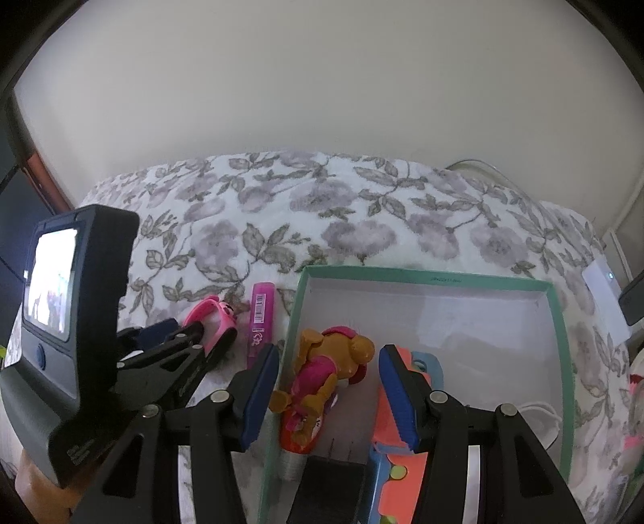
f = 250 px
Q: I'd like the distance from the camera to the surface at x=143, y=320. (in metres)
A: Maybe 0.213 metres.
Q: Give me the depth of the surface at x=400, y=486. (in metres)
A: About 0.109 metres from the camera.
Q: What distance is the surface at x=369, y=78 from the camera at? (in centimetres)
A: It's about 24.2 centimetres away.
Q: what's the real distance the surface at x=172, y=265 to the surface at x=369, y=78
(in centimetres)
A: Just about 34.5 centimetres.
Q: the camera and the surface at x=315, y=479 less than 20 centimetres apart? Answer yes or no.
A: Yes.
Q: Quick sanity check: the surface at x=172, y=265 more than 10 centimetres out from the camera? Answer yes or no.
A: Yes.
